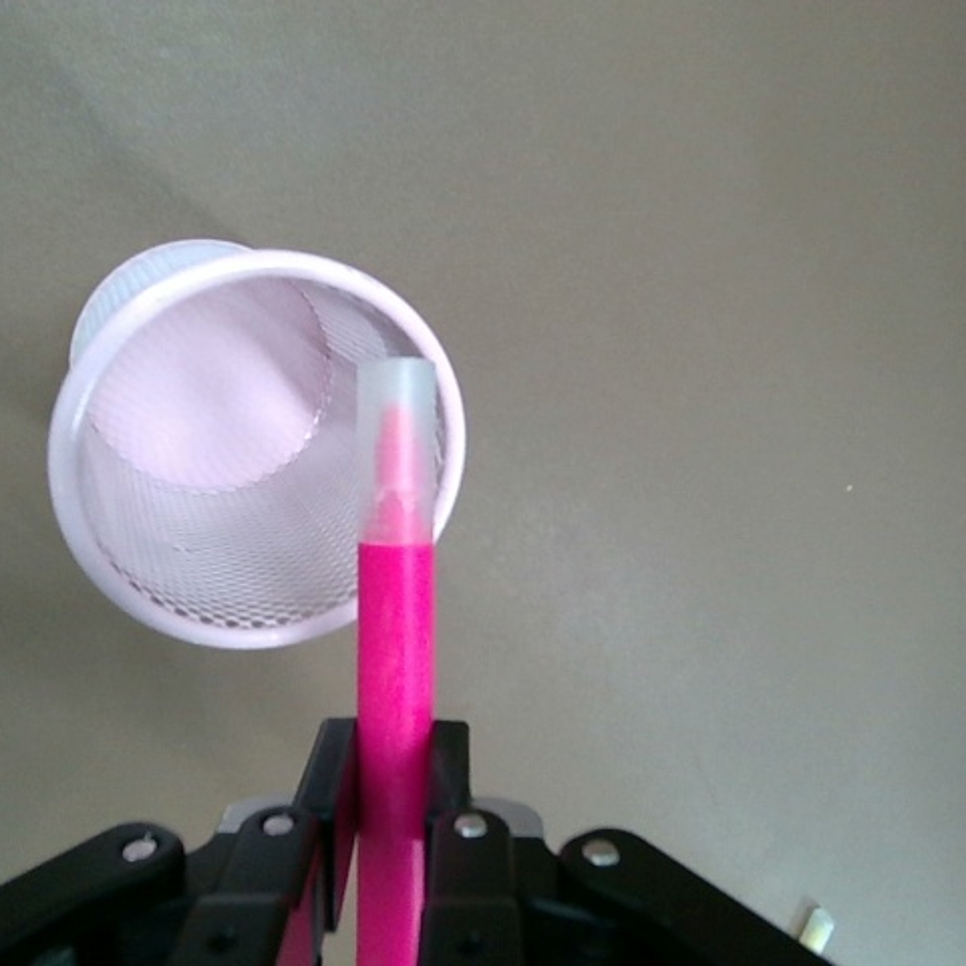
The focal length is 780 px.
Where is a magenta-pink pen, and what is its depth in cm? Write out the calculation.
Position in the image: (397, 387)
Edge pixels: (359, 662), (433, 662)
Apparent span = 433 - 359 = 74 px
True span ≈ 1.4 cm
Depth = focal length × true span / apparent span = 780 × 1.4 / 74 = 14.8 cm
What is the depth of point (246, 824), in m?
0.118
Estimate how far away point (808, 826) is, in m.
0.513
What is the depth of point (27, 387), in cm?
23.1
